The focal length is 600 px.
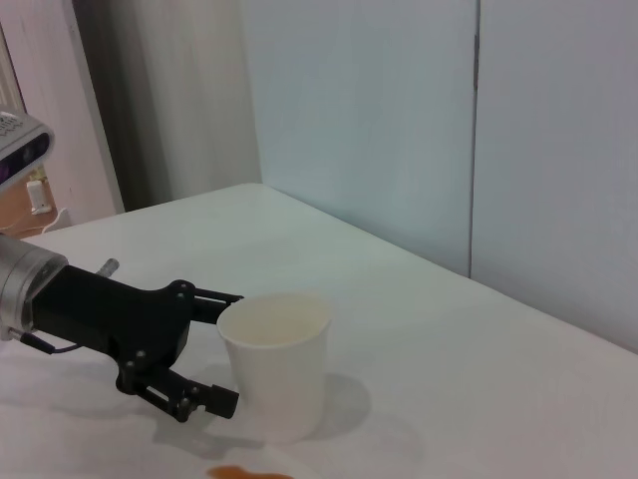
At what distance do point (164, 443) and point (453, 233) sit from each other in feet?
1.10

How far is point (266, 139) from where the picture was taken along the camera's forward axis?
855 millimetres

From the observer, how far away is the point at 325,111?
2.347 ft

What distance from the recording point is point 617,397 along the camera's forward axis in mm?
423

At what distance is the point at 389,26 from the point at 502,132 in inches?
6.38

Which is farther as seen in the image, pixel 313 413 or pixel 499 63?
pixel 499 63

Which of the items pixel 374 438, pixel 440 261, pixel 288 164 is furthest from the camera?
pixel 288 164

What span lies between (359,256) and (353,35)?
233mm

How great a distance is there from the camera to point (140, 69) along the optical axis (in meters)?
1.42

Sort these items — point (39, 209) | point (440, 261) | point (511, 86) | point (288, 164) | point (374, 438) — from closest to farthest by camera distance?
point (374, 438), point (511, 86), point (440, 261), point (288, 164), point (39, 209)

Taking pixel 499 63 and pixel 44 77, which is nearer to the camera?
pixel 499 63

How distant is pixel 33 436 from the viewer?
1.374ft

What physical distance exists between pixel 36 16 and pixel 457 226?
4.617ft

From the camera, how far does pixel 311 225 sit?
2.453 feet

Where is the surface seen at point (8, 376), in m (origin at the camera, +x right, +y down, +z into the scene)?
(-0.252, 0.108, 0.485)

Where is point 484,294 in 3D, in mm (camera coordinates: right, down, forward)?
(148, 50, 563)

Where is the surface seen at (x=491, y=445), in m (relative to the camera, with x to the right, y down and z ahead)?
(0.106, 0.130, 0.389)

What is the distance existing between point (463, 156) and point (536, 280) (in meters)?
0.13

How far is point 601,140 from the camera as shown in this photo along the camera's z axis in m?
0.45

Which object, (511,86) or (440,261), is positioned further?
(440,261)

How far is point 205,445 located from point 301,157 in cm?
46.2

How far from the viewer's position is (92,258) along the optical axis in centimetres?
69.3

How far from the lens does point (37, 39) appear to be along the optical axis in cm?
159.6
